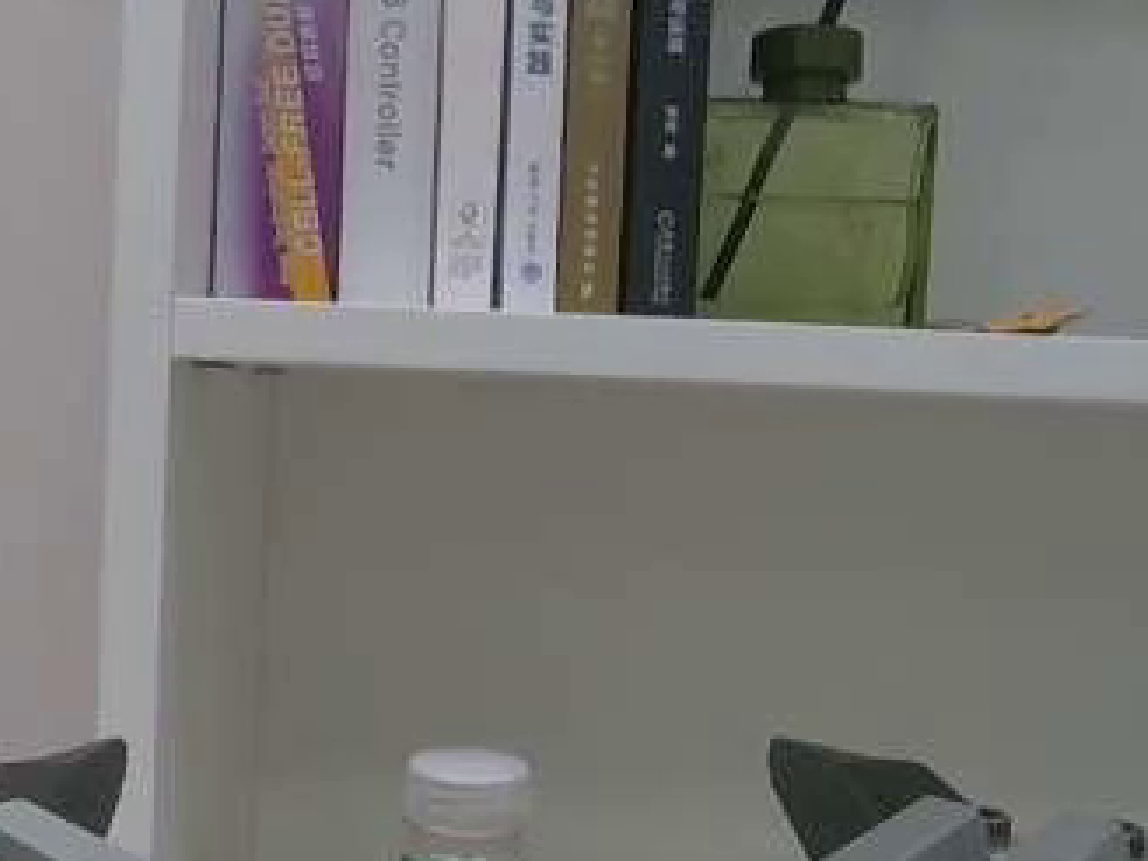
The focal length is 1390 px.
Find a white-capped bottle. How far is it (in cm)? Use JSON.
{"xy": [463, 817], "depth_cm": 42.5}
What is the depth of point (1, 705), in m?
0.665
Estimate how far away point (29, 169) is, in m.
0.651
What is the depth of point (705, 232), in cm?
50.6
